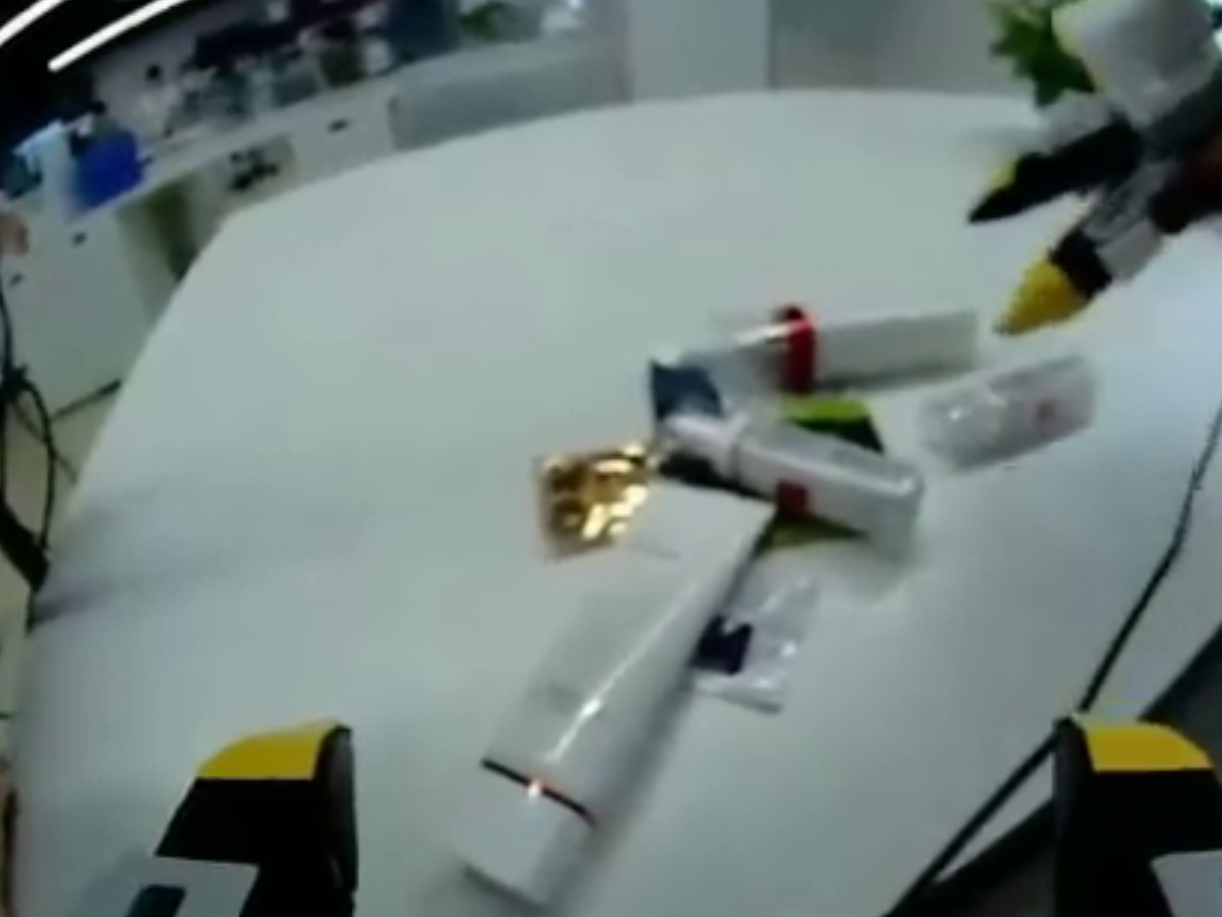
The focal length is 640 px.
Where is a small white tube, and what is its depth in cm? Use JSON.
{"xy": [566, 754], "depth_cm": 18.4}
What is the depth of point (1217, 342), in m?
0.411
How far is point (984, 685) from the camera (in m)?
0.220
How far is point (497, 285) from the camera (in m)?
0.494
